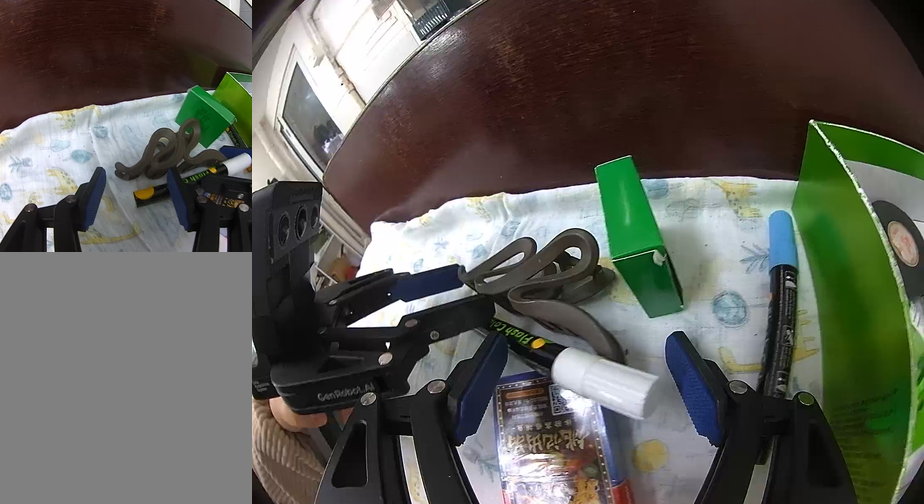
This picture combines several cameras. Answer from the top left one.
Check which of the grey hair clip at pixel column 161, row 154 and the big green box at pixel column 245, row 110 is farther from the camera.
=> The big green box.
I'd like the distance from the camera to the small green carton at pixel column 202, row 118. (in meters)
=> 0.15 m.
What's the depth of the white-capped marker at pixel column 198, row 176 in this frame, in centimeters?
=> 11 cm.
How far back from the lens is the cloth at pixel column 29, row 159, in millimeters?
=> 130 mm.
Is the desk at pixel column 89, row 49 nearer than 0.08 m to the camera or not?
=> No.
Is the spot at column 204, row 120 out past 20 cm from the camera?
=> No.
